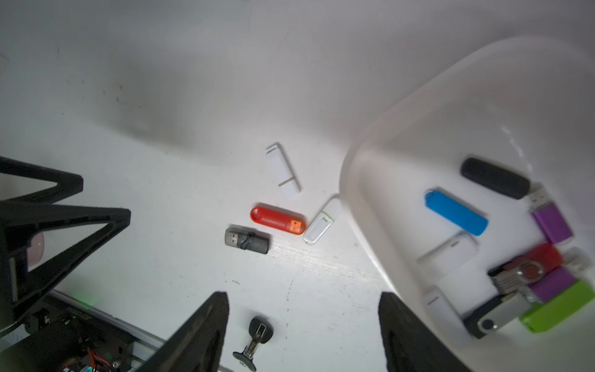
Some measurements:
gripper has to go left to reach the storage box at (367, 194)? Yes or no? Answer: no
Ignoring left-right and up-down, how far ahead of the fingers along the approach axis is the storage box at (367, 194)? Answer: 4.8 inches
